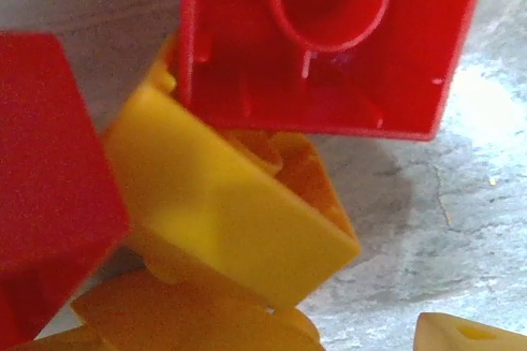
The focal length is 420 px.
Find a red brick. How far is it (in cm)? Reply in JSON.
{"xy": [335, 30], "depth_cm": 4.9}
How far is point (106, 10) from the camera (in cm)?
6.3
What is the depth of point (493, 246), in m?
0.10
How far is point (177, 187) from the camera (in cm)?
4.4
